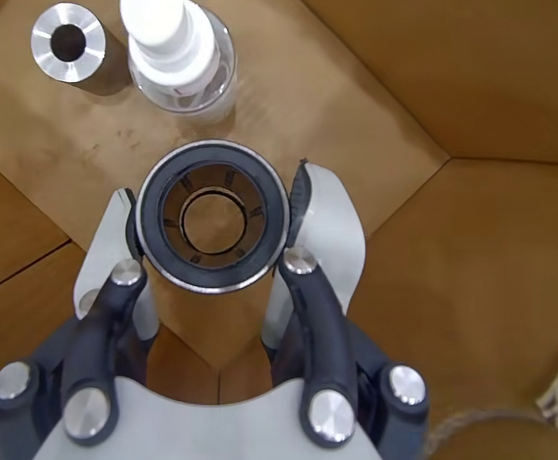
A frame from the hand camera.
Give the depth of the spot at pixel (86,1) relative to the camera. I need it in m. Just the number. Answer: 0.167
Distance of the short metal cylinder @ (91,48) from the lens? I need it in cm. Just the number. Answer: 13.5
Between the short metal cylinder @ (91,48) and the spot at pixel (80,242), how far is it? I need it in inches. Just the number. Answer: 5.1
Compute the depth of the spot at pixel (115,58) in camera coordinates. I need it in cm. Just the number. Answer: 15.6
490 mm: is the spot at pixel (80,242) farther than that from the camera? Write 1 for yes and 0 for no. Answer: 0
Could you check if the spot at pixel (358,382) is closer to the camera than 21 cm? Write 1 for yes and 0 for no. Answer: 1
